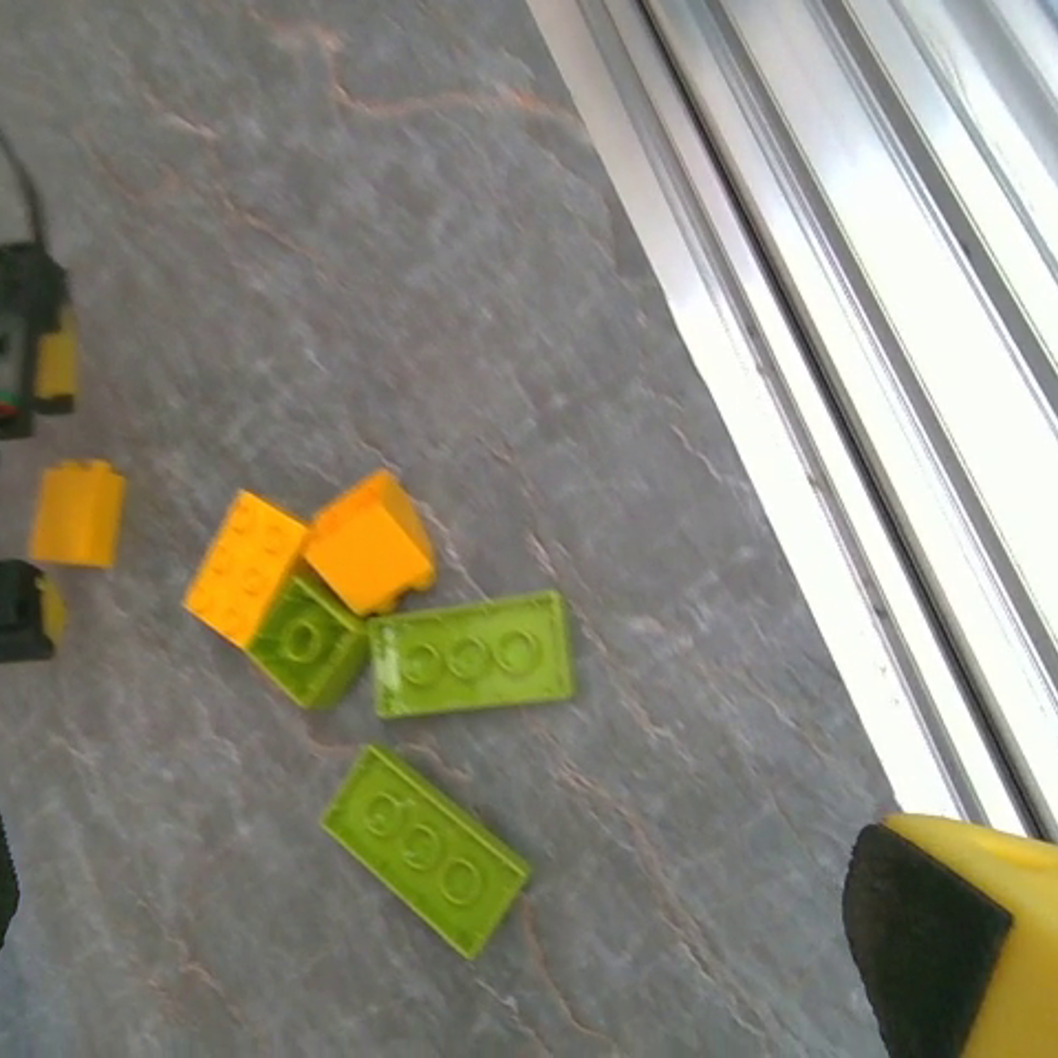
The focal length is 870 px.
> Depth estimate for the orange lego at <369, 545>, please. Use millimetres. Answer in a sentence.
From the lens, the orange lego at <369, 545> is about 279mm away.
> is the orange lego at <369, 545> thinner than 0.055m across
yes
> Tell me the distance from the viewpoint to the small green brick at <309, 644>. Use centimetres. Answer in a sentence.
The range from the camera to the small green brick at <309, 644> is 29.4cm.
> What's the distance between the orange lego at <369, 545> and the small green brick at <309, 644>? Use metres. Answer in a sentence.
The vector from the orange lego at <369, 545> to the small green brick at <309, 644> has a length of 0.043m.
